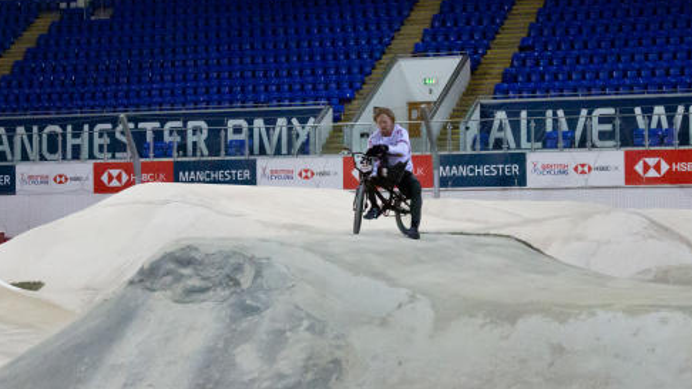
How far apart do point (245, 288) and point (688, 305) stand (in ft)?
13.2

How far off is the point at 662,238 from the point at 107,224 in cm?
972

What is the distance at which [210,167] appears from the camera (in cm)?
3280

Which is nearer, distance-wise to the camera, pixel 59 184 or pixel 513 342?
pixel 513 342

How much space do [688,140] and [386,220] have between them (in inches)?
258

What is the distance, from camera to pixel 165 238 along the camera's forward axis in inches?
987

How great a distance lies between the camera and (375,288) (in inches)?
542

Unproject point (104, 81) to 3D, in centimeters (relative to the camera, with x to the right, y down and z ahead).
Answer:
(-696, -325, 4250)

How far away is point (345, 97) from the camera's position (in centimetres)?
3834

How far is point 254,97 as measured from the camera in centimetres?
3931

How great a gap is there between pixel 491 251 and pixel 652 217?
343 inches

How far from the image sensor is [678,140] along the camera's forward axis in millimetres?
28858

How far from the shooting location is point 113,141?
110 ft

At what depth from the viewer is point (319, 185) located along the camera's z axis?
31998 millimetres

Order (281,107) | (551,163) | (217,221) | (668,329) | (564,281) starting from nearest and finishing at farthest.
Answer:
(668,329)
(564,281)
(217,221)
(551,163)
(281,107)

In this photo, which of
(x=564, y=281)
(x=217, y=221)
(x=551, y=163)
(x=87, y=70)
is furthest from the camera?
(x=87, y=70)

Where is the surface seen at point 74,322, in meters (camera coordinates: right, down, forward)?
(-2.62, 1.24, 14.31)

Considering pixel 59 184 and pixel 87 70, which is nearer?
pixel 59 184

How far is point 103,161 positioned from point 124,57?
1063cm

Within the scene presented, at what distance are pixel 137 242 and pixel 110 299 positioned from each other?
11295 mm

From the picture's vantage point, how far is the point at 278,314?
43.5 feet

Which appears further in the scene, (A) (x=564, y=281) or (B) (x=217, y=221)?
(B) (x=217, y=221)

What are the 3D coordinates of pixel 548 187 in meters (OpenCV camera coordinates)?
(4.17, -0.15, 30.08)
